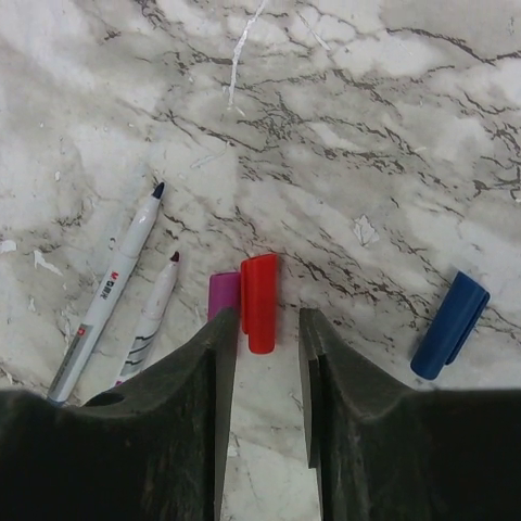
(1) A person stands across from the camera looking straight at it. To that person, is the purple cap at (224, 284) on the right or left side of the blue cap at (462, 306)?
Solution: right
(2) If this photo were printed on thin paper and viewed through the back against a light, would the blue cap at (462, 306) appear to the left or right of the red cap at (259, 270)?
Solution: left
